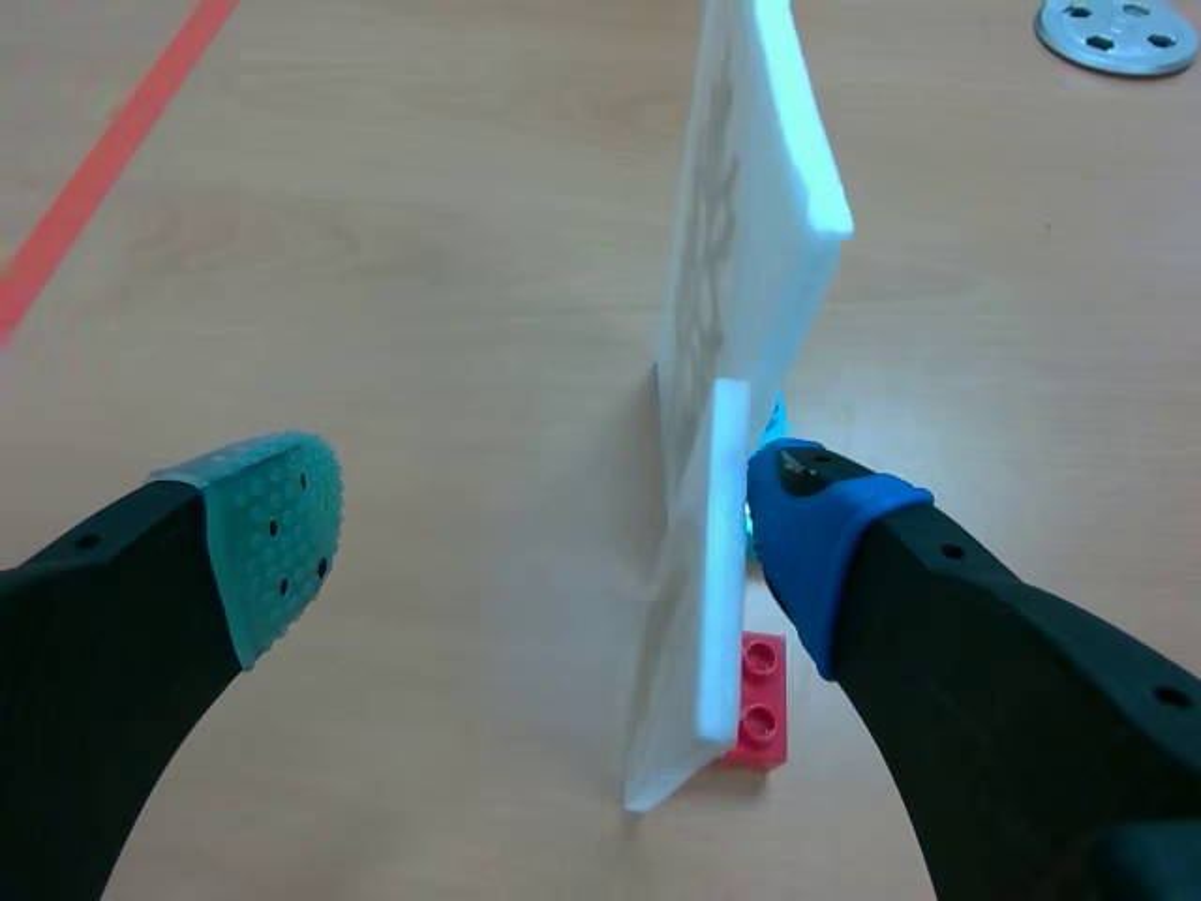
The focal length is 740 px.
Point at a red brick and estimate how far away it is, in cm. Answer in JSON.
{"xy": [760, 701], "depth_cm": 19.4}
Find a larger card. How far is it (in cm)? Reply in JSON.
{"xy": [751, 169], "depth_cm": 12.0}
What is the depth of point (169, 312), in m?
0.285
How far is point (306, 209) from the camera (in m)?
0.316
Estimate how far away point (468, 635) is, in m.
0.219
